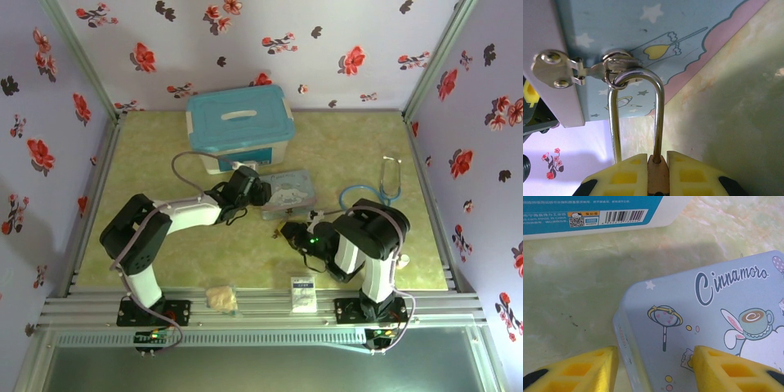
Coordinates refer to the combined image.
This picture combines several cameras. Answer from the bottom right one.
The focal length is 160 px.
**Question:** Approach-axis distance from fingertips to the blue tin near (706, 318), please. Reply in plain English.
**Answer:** 0.014 meters in the pointing direction.

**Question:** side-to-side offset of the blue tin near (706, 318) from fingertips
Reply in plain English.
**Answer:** Looks like 0.033 meters to the right.

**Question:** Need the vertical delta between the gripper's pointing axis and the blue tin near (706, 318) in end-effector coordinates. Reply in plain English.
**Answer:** The blue tin near (706, 318) is 0.008 meters up.

